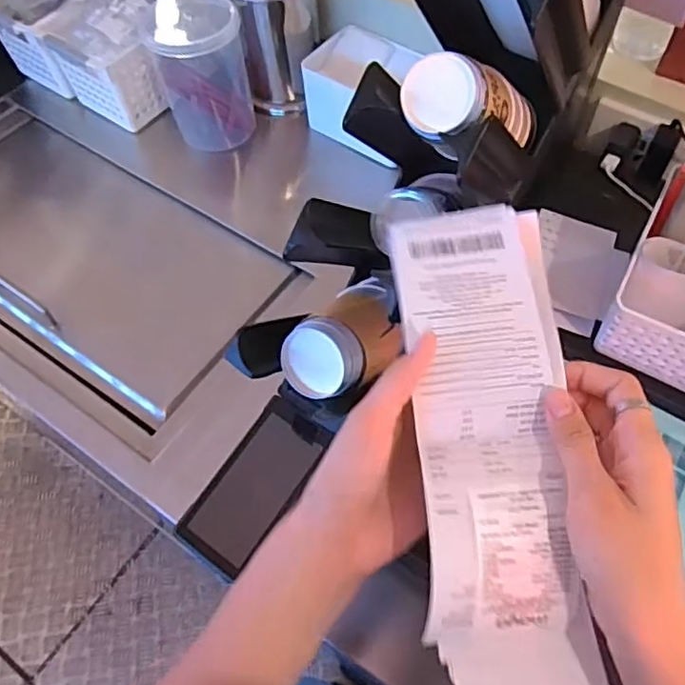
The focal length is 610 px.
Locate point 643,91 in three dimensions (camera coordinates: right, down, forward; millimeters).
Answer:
(343, -285, 658)

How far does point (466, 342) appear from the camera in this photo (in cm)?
34.6

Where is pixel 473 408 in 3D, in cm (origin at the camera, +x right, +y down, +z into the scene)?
(7.4, 3.7, 34.2)

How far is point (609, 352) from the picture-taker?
520mm

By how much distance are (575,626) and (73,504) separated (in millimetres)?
1343

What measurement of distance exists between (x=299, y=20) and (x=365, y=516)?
2.204 ft

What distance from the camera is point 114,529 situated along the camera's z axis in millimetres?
1422

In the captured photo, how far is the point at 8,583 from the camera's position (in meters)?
1.378

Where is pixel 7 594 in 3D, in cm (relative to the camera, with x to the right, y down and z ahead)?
(-69.6, 52.2, 136.7)

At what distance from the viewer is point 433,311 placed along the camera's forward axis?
0.362 m

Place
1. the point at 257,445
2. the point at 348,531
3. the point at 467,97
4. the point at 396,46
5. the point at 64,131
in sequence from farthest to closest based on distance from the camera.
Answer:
the point at 64,131
the point at 396,46
the point at 257,445
the point at 467,97
the point at 348,531

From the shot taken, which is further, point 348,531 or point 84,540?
point 84,540

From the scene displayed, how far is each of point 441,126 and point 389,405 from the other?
0.705 feet

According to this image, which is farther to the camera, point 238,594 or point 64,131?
point 64,131

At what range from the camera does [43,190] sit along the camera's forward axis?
0.960m

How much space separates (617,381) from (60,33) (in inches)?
30.39

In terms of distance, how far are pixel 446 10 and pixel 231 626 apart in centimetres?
44.6

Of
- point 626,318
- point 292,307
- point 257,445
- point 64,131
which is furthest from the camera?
point 64,131

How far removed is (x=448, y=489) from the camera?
316 mm

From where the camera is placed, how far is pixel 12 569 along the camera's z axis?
1393mm

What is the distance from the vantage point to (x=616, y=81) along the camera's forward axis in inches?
26.40

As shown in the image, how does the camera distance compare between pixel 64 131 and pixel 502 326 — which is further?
pixel 64 131

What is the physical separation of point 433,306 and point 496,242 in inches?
2.43
